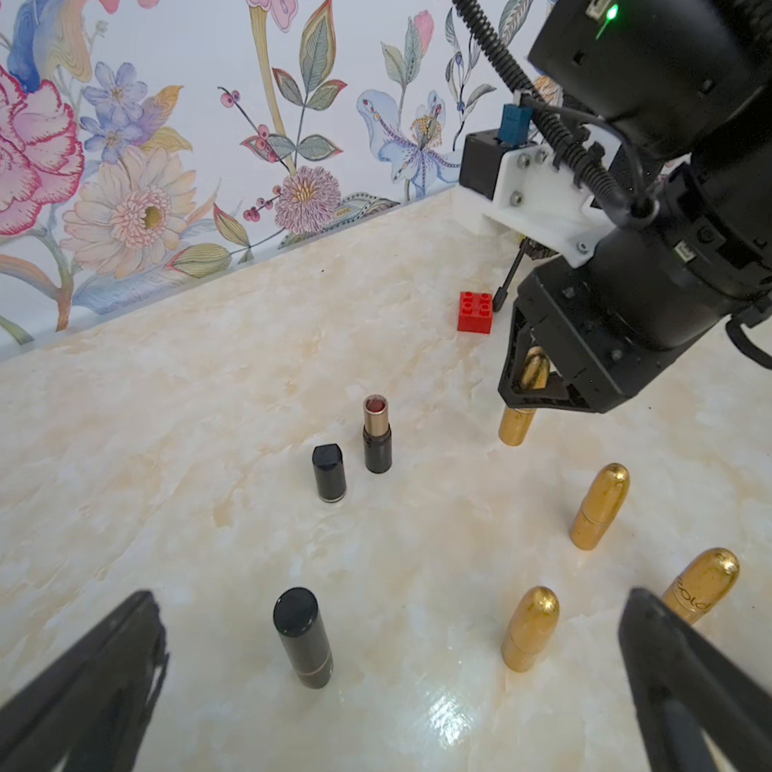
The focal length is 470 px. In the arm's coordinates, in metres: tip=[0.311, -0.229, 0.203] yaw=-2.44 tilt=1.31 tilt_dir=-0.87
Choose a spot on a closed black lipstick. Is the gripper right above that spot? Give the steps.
Closed black lipstick: pixel (302, 637)
Spot straight below the gripper: below the image
Gap right in the image ≈ -0.040 m
Gap up in the image ≈ 0.038 m
Image right, in the arm's axes = (cos(yaw), sin(yaw)) = (cos(-2.44), sin(-2.44)) = (-0.764, -0.645)
Image up, in the arm's axes = (-sin(yaw), cos(yaw)) = (0.645, -0.764)
Move = gap right × image right + gap up × image up = -0.040 × (-0.764, -0.645) + 0.038 × (0.645, -0.764) = (0.055, -0.003) m
New position = tip + move = (0.311, -0.229) + (0.055, -0.003) = (0.366, -0.232) m
Length of the move = √(0.055² + (-0.003)²) = 0.055 m
Lined up (within 0.02 m)? 0.055 ≥ 0.02, so no
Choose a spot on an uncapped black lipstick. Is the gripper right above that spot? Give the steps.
Uncapped black lipstick: pixel (376, 434)
Spot straight below the gripper: below the image
Gap right in the image ≈ -0.013 m
Gap up in the image ≈ 0.168 m
Image right, in the arm's axes = (cos(yaw), sin(yaw)) = (cos(-2.44), sin(-2.44)) = (-0.764, -0.645)
Image up, in the arm's axes = (-sin(yaw), cos(yaw)) = (0.645, -0.764)
Move = gap right × image right + gap up × image up = -0.013 × (-0.764, -0.645) + 0.168 × (0.645, -0.764) = (0.118, -0.120) m
New position = tip + move = (0.311, -0.229) + (0.118, -0.120) = (0.429, -0.349) m
Length of the move = √(0.118² + (-0.120)²) = 0.168 m
Lined up (within 0.02 m)? 0.168 ≥ 0.02, so no
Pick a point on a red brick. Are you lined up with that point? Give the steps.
Red brick: pixel (475, 313)
Spot straight below the gripper: below the image
Gap right in the image ≈ 0.077 m
Gap up in the image ≈ 0.322 m
Image right, in the arm's axes = (cos(yaw), sin(yaw)) = (cos(-2.44), sin(-2.44)) = (-0.764, -0.645)
Image up, in the arm's axes = (-sin(yaw), cos(yaw)) = (0.645, -0.764)
Move = gap right × image right + gap up × image up = 0.077 × (-0.764, -0.645) + 0.322 × (0.645, -0.764) = (0.149, -0.296) m
New position = tip + move = (0.311, -0.229) + (0.149, -0.296) = (0.460, -0.525) m
Length of the move = √(0.149² + (-0.296)²) = 0.331 m
Lined up (within 0.02 m)? 0.331 ≥ 0.02, so no
